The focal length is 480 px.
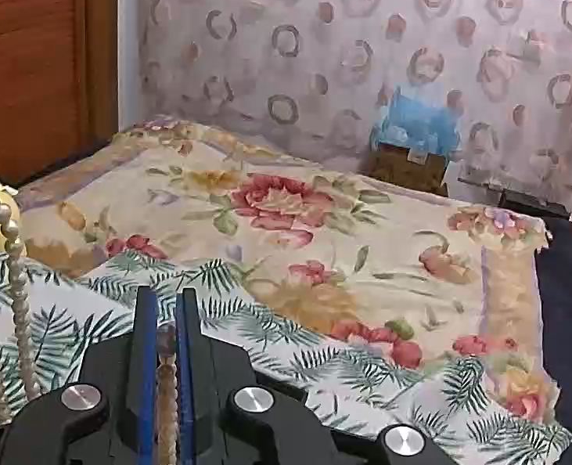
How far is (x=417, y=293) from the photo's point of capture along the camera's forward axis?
103.3 cm

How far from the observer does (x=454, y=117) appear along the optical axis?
1.991 metres

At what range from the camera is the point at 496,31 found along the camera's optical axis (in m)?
1.773

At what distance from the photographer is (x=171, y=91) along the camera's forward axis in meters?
2.312

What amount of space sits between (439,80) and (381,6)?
1.299 ft

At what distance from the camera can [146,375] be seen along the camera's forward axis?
86mm

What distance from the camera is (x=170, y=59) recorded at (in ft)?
7.292

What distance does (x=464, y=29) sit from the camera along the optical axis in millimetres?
1819

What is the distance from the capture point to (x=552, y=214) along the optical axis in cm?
187.4

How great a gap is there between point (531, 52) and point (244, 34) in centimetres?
129.9

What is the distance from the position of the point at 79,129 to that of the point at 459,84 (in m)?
1.548

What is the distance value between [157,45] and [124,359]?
2.394 meters

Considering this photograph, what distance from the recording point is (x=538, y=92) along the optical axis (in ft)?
5.918

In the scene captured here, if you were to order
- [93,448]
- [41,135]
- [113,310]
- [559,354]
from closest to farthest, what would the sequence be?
1. [93,448]
2. [113,310]
3. [559,354]
4. [41,135]

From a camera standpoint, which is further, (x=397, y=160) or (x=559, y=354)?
(x=397, y=160)

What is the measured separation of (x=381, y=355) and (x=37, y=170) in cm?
104.0

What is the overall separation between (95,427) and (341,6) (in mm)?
2104

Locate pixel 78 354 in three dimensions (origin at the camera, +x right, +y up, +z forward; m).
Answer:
(-0.184, -0.116, 0.404)

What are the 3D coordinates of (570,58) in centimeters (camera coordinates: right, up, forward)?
(125.1, 66.2, 168.6)

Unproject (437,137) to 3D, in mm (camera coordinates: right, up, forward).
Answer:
(654, 379, 1955)

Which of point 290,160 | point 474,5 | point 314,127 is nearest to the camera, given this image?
point 290,160

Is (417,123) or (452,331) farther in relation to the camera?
(417,123)

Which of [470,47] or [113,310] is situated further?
[470,47]
